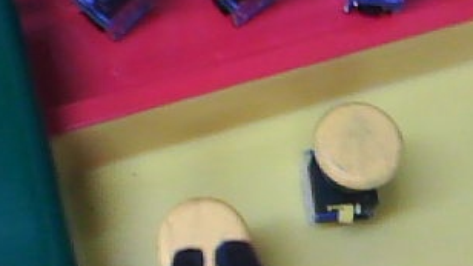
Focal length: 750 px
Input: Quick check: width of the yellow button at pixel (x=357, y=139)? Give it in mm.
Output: approximately 36 millimetres
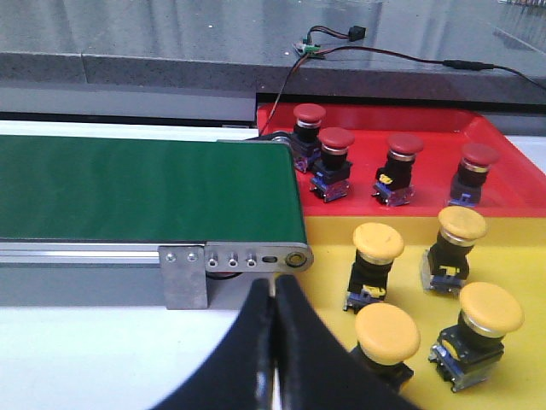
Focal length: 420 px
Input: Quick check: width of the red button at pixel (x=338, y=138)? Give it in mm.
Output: approximately 36 millimetres
